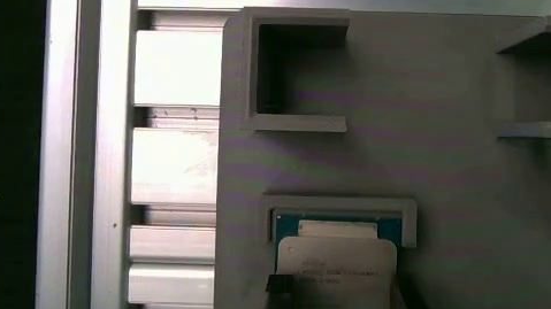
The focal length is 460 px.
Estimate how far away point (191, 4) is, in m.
0.188
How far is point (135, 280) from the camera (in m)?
0.185
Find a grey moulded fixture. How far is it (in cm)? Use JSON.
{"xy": [292, 46], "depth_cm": 17.5}
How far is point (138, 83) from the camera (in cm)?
18.7
